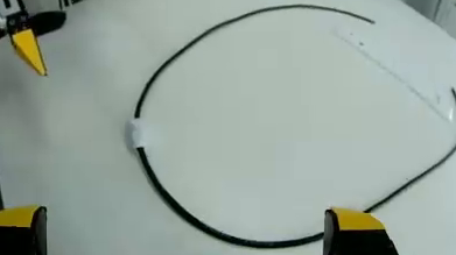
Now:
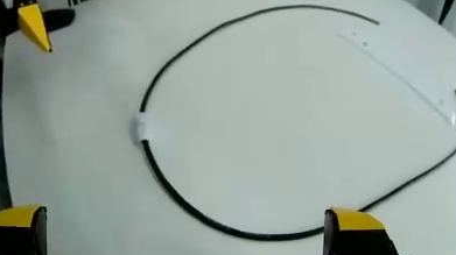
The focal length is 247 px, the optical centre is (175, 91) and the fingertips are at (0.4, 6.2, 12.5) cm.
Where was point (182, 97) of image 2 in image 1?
[177, 100]
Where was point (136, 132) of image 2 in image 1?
[131, 138]
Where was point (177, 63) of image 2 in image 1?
[172, 66]
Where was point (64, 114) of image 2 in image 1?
[57, 120]
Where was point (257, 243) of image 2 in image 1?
[258, 251]
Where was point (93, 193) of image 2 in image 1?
[88, 201]
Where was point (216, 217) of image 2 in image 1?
[216, 225]
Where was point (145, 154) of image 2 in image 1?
[140, 161]
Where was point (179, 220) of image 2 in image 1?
[177, 228]
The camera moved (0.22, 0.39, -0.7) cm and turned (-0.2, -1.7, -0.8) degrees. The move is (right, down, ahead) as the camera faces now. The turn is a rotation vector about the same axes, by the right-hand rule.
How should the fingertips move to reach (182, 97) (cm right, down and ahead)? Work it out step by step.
Same point in image 1: (177, 100)
Lens distortion: small
Without the rotation = (177, 100) rotated by (0.2, 1.7, 0.8) degrees = (184, 99)
Shift in x = 184 - 182 = 2 px, too small to triangulate
Depth ≈ 30.8 cm
Right of the camera = (x - centre x) · depth / focal length = (182 - 175) · 30.8 / 247 = 0.9 cm
Down from the camera = (y - centre y) · depth / focal length = (97 - 91) · 30.8 / 247 = 0.7 cm
Offset = (right, down, depth) - fingertips = (0.9, 0.7, 30.8) - (0.4, 6.2, 12.5) = (0.5, -5.5, 18.3) cm
Between the fingers? no
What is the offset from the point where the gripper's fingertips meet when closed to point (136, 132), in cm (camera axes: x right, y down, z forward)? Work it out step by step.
Same point in image 1: (131, 138)
Lens distortion: small
Without the rotation = (131, 138) rotated by (0.2, 1.7, 0.8) degrees = (138, 136)
Shift in y = 136 - 132 = 4 px, too small to triangulate
Depth ≈ 26.9 cm
Right of the camera = (x - centre x) · depth / focal length = (136 - 175) · 26.9 / 247 = -4.2 cm
Down from the camera = (y - centre y) · depth / focal length = (132 - 91) · 26.9 / 247 = 4.5 cm
Offset = (right, down, depth) - fingertips = (-4.2, 4.5, 26.9) - (0.4, 6.2, 12.5) = (-4.6, -1.7, 14.4) cm
Between the fingers? no
